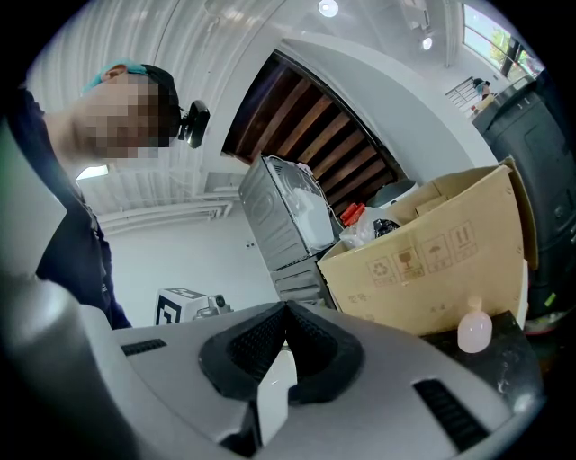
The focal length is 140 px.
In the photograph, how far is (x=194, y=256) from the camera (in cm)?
197.7

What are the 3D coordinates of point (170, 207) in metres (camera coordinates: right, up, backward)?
(-1.801, 0.406, -1.689)

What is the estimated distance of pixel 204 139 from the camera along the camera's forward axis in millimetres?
1109

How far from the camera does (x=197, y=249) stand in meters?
2.039

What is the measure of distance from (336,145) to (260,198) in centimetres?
122.5

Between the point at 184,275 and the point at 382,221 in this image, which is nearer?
the point at 382,221

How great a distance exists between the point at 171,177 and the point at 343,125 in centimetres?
226.0

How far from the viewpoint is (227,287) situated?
2072mm

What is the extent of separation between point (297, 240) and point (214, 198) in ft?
6.109

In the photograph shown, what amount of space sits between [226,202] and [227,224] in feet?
1.591

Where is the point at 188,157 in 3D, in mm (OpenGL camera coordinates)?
(-1264, 969, -1373)

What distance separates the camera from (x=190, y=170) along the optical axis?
1.546m

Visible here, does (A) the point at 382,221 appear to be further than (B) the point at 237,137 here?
No

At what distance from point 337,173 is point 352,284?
1.773m

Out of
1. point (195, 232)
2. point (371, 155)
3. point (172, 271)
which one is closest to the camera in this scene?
point (371, 155)

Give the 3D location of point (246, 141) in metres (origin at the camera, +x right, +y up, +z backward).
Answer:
(-0.490, 1.088, -1.388)

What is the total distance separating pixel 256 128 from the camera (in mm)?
1284

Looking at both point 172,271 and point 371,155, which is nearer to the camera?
point 371,155

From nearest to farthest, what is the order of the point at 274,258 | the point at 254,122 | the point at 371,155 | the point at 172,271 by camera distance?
the point at 274,258
the point at 254,122
the point at 371,155
the point at 172,271

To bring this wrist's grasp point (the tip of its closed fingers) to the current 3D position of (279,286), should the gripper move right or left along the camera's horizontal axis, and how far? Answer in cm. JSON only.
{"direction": "left", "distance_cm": 5.8}

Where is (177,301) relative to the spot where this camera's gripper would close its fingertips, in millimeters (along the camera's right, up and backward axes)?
(-127, -30, -22)

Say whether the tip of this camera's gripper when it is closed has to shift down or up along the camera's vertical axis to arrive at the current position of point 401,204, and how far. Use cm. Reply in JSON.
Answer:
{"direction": "up", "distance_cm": 20.0}

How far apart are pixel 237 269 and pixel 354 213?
7.336 ft

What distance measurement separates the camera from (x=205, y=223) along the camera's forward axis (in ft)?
7.441

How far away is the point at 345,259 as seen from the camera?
0.326m

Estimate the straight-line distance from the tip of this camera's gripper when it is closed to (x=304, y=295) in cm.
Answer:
82.7

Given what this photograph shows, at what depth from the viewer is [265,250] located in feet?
3.470
